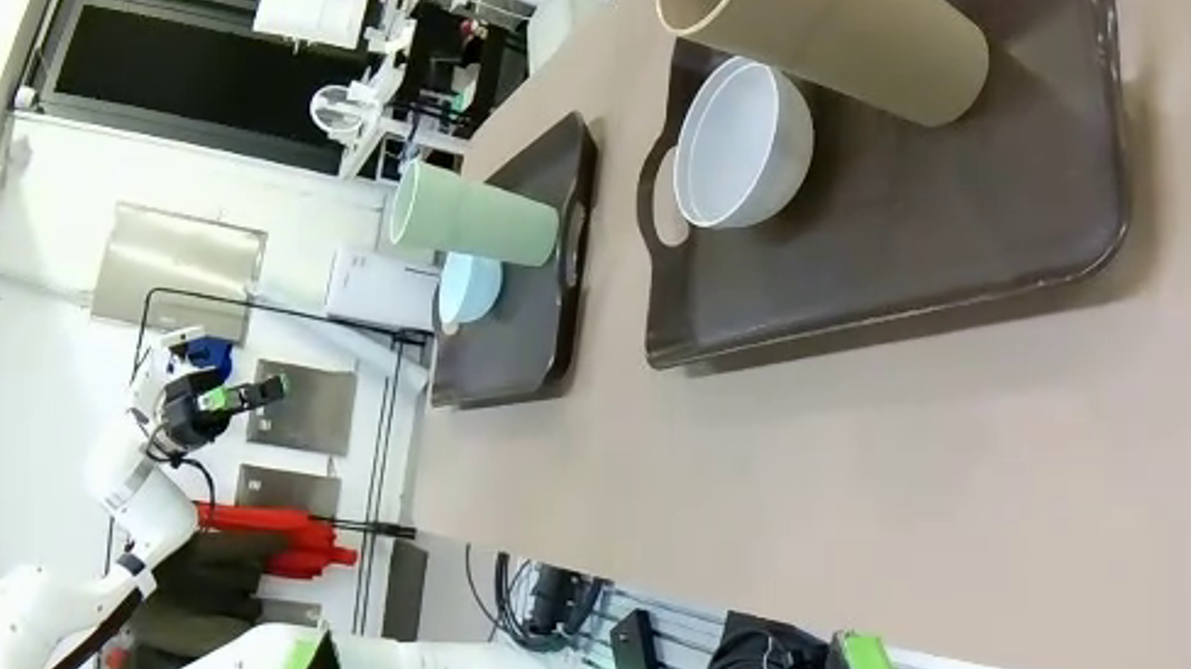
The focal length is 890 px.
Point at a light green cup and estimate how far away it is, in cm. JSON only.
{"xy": [450, 213], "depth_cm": 82.5}
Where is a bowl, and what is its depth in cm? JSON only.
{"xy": [748, 113], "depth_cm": 55.5}
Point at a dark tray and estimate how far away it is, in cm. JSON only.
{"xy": [996, 206], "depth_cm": 39.1}
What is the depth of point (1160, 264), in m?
0.308
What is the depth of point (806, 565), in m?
0.488
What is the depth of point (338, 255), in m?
4.208
